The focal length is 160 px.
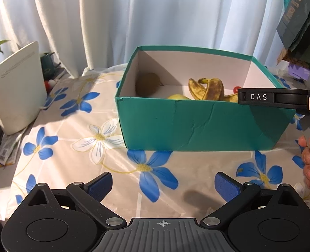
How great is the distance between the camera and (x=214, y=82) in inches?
11.71

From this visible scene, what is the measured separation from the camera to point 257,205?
77 millimetres

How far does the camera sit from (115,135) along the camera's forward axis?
1.000 ft

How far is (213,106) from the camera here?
0.202 meters

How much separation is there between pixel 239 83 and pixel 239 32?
263 mm

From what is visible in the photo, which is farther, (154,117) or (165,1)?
(165,1)

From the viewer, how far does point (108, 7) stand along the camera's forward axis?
39.6 cm

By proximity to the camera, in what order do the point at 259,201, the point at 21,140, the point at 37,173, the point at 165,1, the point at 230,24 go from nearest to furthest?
the point at 259,201
the point at 37,173
the point at 21,140
the point at 165,1
the point at 230,24

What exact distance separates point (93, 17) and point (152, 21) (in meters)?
0.187

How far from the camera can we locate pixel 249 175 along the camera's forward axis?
0.782 feet

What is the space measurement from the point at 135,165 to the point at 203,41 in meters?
0.504

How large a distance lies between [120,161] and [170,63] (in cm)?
25.1

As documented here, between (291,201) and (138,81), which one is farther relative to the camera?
(138,81)

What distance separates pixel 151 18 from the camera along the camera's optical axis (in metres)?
0.445

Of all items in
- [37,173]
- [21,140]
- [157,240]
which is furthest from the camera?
[21,140]

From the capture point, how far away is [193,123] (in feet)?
0.743

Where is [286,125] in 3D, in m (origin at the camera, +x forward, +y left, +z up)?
(0.219, -0.225, 0.004)

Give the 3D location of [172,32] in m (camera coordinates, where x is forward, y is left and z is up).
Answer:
(0.497, -0.056, 0.317)

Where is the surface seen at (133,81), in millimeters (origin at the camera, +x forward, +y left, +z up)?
(333, 46, 93)

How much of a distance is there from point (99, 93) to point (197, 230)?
1.324 feet

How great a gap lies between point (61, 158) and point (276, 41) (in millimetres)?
832

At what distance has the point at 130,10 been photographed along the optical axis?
402 millimetres

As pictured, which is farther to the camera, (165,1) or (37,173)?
(165,1)
